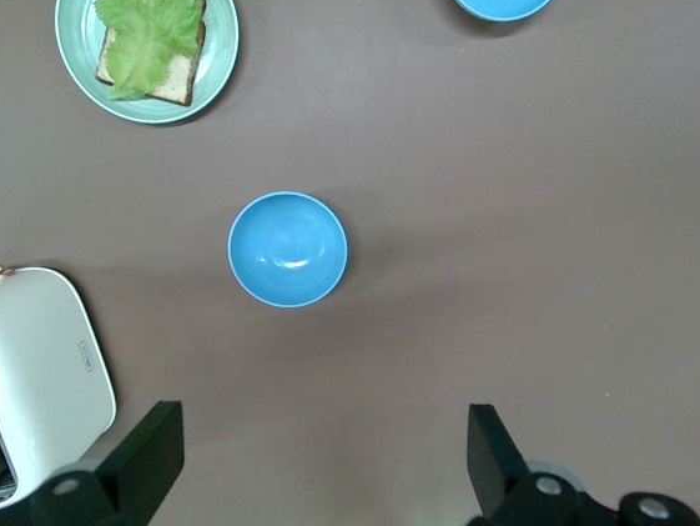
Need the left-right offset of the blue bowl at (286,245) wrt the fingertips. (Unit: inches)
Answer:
Left 3.1 in
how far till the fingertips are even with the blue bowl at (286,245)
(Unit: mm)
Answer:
About 431 mm
